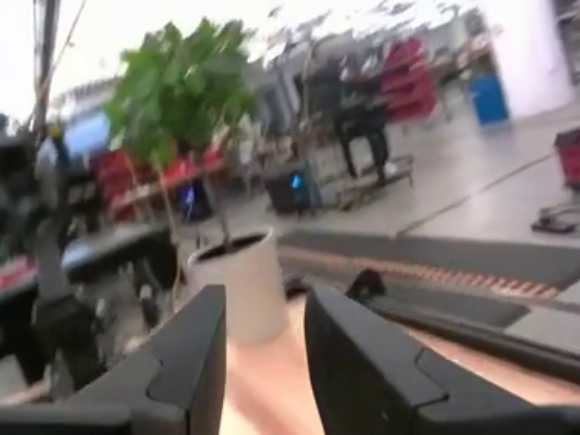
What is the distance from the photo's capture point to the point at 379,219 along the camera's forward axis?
4274 millimetres

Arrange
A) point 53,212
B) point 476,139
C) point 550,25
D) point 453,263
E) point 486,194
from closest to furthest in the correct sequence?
1. point 53,212
2. point 453,263
3. point 486,194
4. point 550,25
5. point 476,139

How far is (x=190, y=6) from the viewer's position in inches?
178.88

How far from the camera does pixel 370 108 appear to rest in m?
5.14

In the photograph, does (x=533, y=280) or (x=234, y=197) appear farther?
(x=234, y=197)

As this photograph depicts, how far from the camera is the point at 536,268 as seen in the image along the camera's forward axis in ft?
8.73

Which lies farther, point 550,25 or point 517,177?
point 550,25

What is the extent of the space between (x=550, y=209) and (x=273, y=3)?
3.09 m

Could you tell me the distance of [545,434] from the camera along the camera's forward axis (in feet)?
0.14

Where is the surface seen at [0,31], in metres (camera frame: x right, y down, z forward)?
(-2.217, -1.436, 3.528)

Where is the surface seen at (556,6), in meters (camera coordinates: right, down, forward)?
(2.380, -1.914, 4.889)

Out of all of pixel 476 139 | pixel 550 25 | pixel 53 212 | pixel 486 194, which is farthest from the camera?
pixel 476 139

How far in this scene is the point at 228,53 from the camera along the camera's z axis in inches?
24.97

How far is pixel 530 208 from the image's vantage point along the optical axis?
11.297ft

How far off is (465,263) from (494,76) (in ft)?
10.46

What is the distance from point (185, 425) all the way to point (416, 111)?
18.638 feet

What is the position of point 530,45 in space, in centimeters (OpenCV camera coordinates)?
(221.4, -161.5, 501.4)

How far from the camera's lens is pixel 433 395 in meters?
0.06

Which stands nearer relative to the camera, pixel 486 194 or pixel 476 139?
pixel 486 194

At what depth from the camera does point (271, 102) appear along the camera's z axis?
5.12 m

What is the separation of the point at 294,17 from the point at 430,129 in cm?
197.3

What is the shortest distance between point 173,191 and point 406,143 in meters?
2.76

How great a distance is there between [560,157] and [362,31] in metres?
2.46
